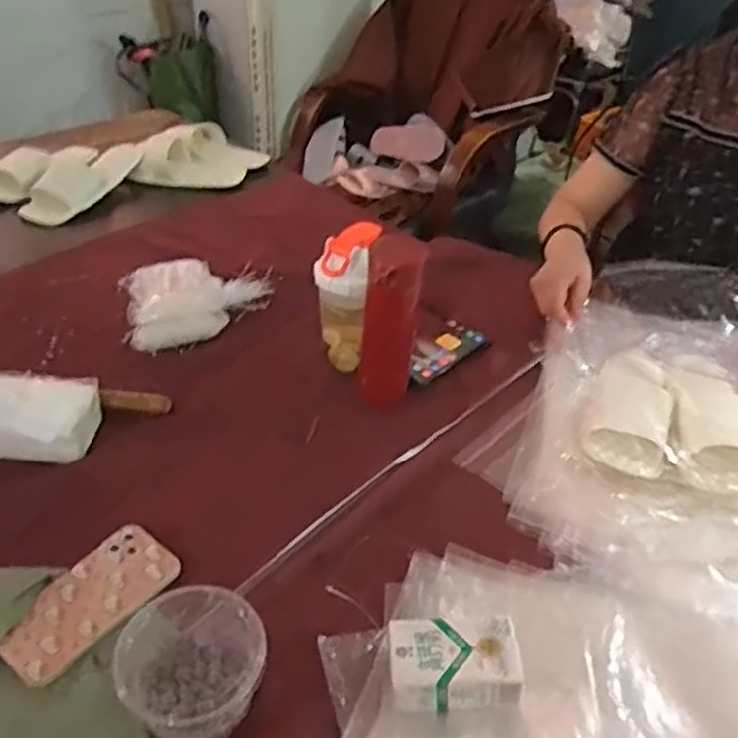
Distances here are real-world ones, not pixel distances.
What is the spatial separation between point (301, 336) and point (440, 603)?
473 millimetres

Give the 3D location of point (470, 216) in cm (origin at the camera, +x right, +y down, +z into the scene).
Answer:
(29.7, -44.5, 204.2)

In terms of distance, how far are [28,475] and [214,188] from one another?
770 mm

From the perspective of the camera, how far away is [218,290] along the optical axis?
3.181ft

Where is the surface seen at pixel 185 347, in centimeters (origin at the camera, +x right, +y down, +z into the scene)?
(-24.8, -2.9, 94.1)

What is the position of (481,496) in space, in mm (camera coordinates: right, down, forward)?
(123, 140, 765)

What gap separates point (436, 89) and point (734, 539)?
1529 mm

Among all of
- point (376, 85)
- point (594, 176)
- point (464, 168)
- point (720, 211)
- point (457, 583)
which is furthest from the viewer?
point (376, 85)

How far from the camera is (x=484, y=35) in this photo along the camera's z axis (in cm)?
174.3

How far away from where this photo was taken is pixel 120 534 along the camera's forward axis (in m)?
0.689

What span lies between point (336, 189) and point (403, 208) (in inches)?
7.11

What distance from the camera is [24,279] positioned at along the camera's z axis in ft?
3.502

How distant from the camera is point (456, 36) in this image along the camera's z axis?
71.14 inches

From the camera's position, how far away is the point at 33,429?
2.382 feet

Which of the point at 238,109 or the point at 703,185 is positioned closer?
the point at 703,185

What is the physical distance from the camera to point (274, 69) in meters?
1.892

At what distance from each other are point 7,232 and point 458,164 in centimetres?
100.2

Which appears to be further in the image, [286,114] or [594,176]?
[286,114]

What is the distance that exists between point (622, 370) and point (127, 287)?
27.32 inches

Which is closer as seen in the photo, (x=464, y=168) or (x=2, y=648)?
(x=2, y=648)

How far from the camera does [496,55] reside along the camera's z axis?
1.742m

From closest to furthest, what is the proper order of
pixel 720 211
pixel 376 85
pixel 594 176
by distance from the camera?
pixel 720 211
pixel 594 176
pixel 376 85

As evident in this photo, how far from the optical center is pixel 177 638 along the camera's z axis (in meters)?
0.579
